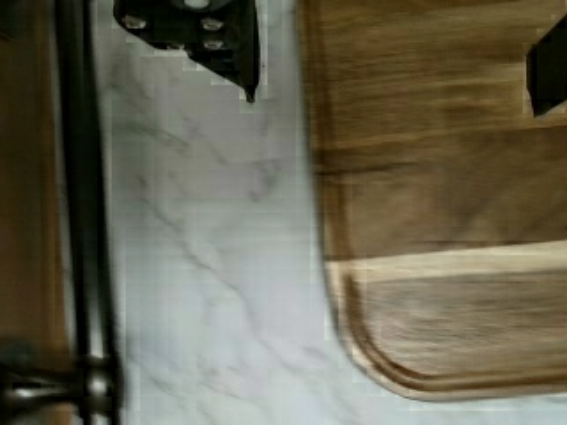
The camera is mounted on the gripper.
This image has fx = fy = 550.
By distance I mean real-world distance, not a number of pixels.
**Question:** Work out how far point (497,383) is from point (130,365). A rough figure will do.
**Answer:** 231 mm.

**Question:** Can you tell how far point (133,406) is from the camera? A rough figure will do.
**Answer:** 354 mm.

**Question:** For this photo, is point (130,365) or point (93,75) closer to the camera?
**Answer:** Point (93,75).

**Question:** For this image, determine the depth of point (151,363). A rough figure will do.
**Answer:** 357 mm.

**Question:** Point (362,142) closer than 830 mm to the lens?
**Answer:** Yep.

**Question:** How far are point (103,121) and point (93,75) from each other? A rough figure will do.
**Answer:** 80 mm.

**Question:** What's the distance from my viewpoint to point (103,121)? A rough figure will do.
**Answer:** 382 mm.

